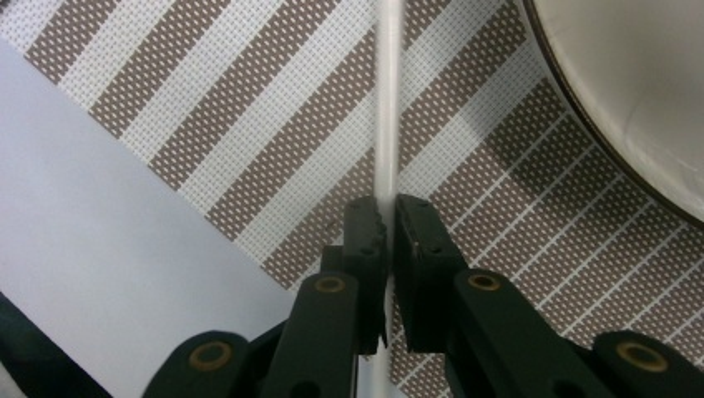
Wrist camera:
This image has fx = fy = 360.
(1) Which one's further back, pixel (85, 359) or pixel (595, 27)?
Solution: pixel (85, 359)
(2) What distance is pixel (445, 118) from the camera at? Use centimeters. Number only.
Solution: 10.4
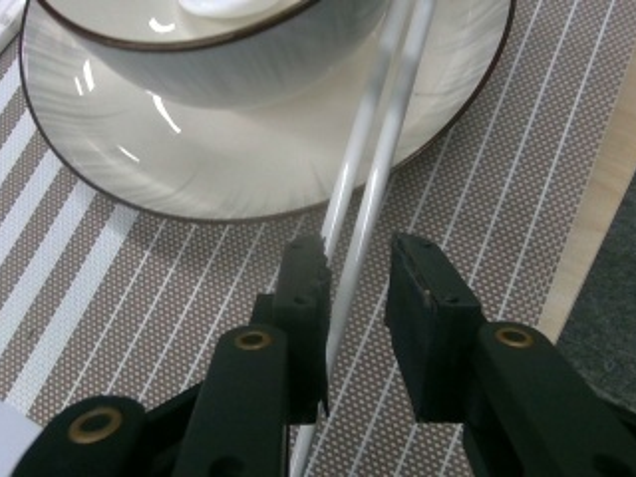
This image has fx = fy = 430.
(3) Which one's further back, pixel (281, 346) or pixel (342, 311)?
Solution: pixel (342, 311)
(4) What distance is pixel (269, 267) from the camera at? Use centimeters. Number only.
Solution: 15.9
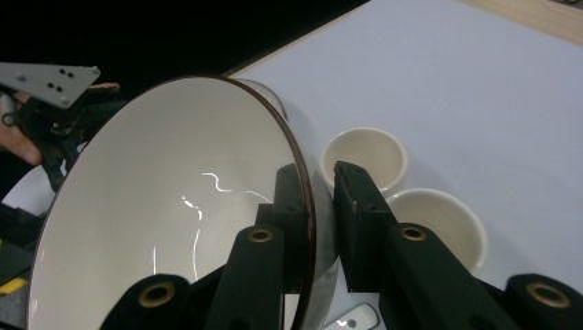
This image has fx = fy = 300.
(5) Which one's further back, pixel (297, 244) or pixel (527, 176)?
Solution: pixel (527, 176)
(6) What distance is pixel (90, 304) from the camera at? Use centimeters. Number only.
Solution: 12.3
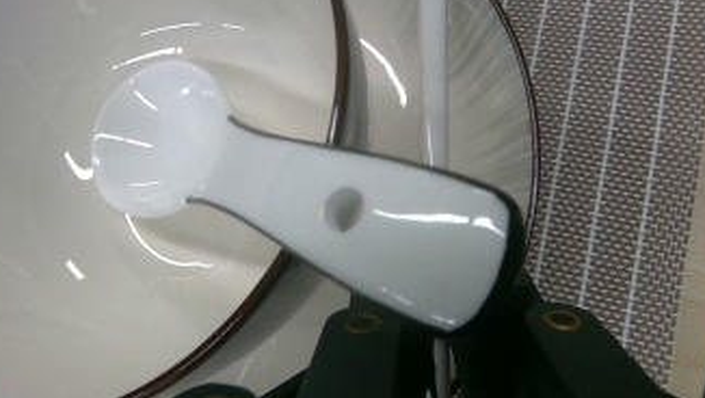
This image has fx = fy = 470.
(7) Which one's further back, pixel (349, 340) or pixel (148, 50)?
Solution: pixel (148, 50)
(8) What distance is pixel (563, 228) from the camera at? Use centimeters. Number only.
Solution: 13.1
